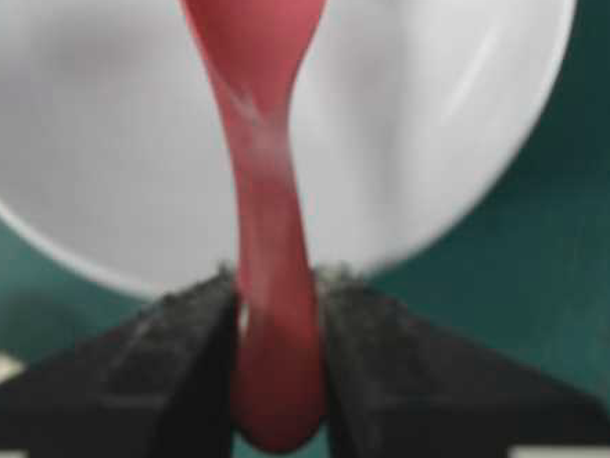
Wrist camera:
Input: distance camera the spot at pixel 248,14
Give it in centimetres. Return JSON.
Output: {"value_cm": 17.8}
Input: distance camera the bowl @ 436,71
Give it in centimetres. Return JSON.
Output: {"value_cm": 24.8}
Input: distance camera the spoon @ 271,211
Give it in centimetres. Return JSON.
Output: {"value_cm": 16.0}
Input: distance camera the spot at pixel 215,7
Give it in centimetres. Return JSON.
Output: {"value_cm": 17.8}
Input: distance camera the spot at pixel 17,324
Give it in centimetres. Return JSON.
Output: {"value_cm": 26.4}
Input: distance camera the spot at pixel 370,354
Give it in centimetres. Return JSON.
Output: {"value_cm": 10.6}
